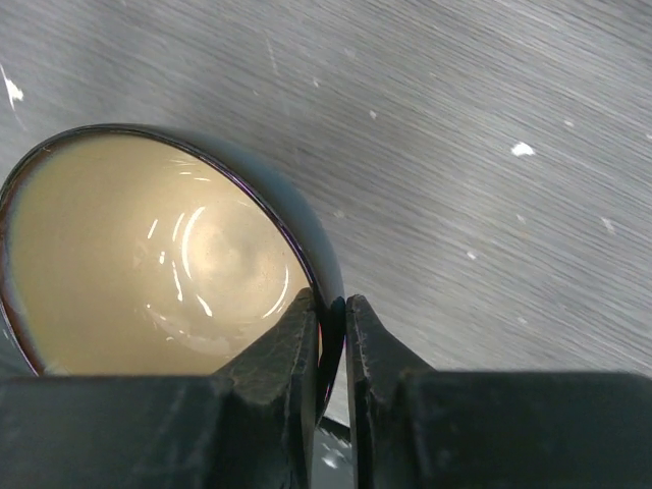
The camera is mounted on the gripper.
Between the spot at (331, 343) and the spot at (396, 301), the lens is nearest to the spot at (331, 343).
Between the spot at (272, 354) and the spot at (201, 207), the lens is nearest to the spot at (272, 354).
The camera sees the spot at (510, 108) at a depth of 23 cm.
